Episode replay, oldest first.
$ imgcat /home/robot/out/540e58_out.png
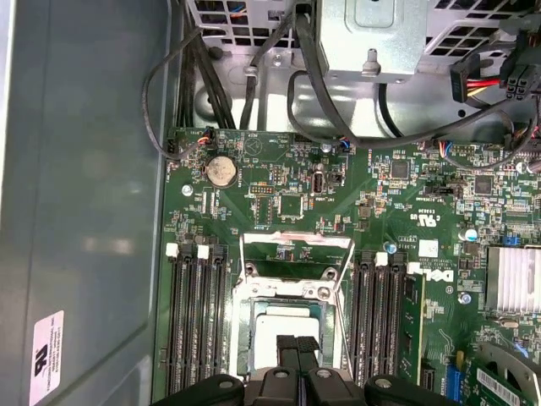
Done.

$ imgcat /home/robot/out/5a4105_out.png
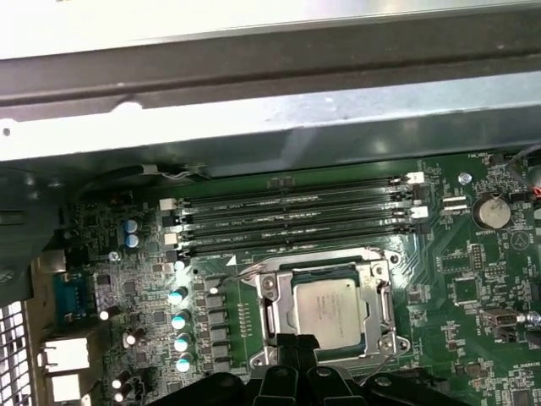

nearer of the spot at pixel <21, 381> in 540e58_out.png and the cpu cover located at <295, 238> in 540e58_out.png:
the spot at pixel <21, 381> in 540e58_out.png
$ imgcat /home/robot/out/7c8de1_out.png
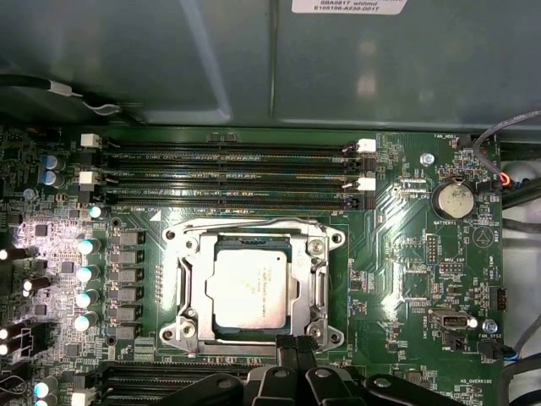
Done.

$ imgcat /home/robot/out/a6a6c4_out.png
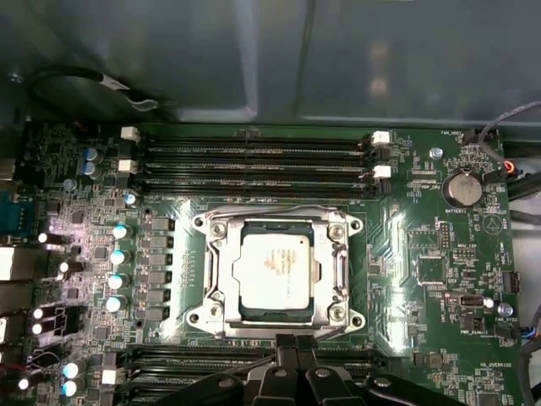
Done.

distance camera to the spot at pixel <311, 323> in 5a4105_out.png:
20.5 cm
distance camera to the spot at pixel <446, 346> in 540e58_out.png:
22.8 cm
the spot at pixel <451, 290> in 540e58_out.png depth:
22.8 cm
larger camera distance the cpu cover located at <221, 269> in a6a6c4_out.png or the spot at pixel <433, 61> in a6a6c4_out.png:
the cpu cover located at <221, 269> in a6a6c4_out.png
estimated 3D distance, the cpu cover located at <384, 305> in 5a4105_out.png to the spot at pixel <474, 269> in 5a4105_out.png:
6.5 cm
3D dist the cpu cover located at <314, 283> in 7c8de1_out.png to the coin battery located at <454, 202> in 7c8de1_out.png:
9.0 cm
